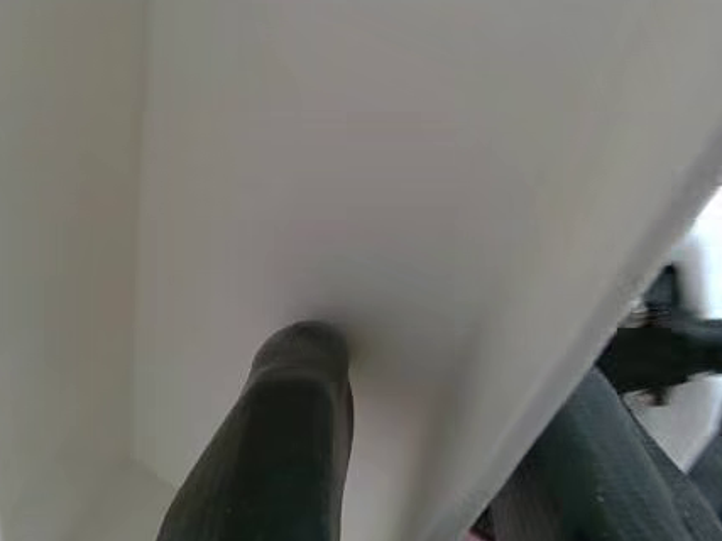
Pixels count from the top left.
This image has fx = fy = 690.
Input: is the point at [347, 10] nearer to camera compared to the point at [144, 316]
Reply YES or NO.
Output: YES
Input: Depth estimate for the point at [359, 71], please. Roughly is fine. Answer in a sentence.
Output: The image puts the point at [359, 71] at a depth of 0.08 m.
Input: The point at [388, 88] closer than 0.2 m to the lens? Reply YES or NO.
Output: YES
